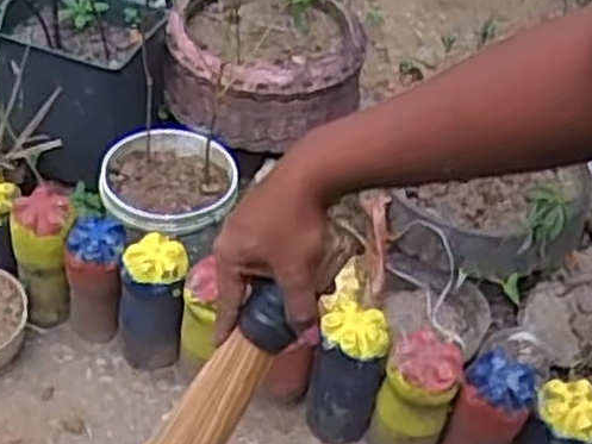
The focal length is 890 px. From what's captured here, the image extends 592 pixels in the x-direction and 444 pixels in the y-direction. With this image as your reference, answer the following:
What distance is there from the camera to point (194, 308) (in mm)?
1166

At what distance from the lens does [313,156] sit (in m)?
0.501

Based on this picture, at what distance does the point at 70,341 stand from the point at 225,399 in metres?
0.765

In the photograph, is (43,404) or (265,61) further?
(265,61)

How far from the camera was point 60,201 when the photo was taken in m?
1.186

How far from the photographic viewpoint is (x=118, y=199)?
124.5 cm

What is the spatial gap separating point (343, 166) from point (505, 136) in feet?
0.291

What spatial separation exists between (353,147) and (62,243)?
0.778 metres

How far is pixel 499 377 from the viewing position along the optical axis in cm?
109.5

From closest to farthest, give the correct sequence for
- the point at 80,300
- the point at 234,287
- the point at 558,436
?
the point at 234,287, the point at 558,436, the point at 80,300

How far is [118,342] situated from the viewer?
1.295 metres

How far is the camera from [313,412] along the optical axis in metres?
1.231

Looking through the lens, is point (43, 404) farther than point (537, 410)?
Yes

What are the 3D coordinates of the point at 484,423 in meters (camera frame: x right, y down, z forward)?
(0.231, 0.247, 1.125)

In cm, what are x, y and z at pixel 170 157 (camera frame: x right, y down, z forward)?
(-18.8, -9.7, 132.1)

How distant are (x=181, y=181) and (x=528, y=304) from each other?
0.533m

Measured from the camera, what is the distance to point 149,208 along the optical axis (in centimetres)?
124.6

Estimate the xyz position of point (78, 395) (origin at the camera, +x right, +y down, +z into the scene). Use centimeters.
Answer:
(-31.1, 24.8, 126.3)

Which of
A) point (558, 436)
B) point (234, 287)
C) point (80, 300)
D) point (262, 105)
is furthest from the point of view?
point (262, 105)

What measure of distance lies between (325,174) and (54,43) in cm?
100.9

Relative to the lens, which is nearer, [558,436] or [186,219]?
[558,436]

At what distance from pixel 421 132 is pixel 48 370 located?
93.7 centimetres

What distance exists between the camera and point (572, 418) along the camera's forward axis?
108.0cm
